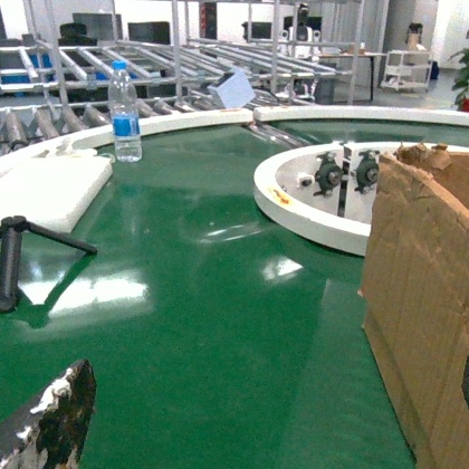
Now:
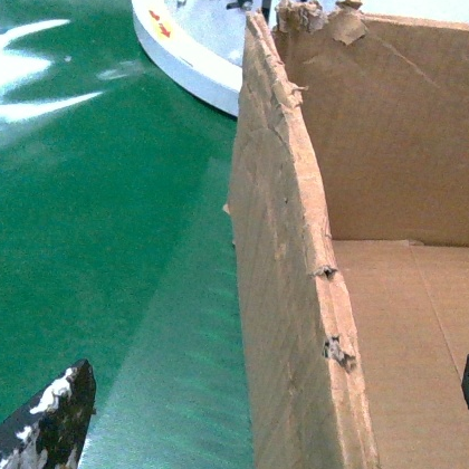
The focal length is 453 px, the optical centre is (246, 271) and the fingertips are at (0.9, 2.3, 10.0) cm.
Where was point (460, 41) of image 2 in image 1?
out of view
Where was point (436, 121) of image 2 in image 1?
out of view
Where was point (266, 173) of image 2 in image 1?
[410, 228]
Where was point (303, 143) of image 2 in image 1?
[442, 190]
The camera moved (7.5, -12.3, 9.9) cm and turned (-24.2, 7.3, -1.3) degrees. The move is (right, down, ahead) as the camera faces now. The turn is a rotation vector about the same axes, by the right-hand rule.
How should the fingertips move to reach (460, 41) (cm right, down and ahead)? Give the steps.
Same point in image 1: out of view, so can't triangulate
Depth by eye ≈ 26.2 cm
Right of the camera ≈ 12.5 cm
Down from the camera ≈ -13.5 cm
Offset = (right, down, depth) - fingertips = (12.5, -13.5, 26.2) - (0.9, 2.3, 10.0) = (11.6, -15.8, 16.2) cm
If I closed now, would that point be between the fingertips? no
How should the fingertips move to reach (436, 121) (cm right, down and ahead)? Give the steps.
Same point in image 1: out of view, so can't triangulate
Depth by eye ≈ 30.2 cm
Right of the camera = (x - centre x) · depth / focal length = (436 - 246) · 30.2 / 453 = 12.7 cm
Down from the camera = (y - centre y) · depth / focal length = (121 - 271) · 30.2 / 453 = -10.0 cm
Offset = (right, down, depth) - fingertips = (12.7, -10.0, 30.2) - (0.9, 2.3, 10.0) = (11.8, -12.3, 20.2) cm
If I closed now, would that point be between the fingertips? no
